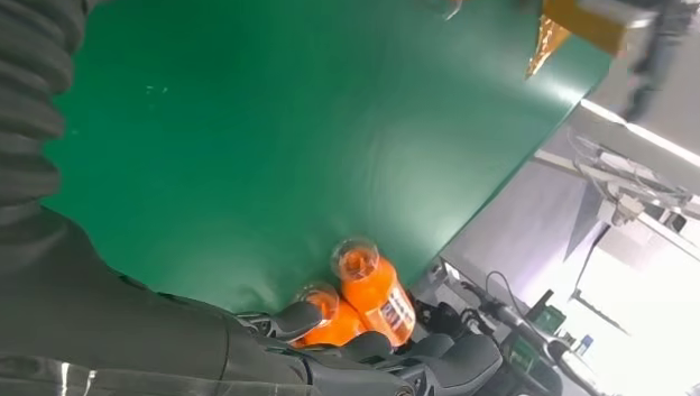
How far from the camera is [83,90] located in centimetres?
31.1

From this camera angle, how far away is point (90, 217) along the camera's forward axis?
0.359m

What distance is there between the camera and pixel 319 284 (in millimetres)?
608

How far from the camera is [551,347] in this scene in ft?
5.352

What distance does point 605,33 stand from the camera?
0.566m
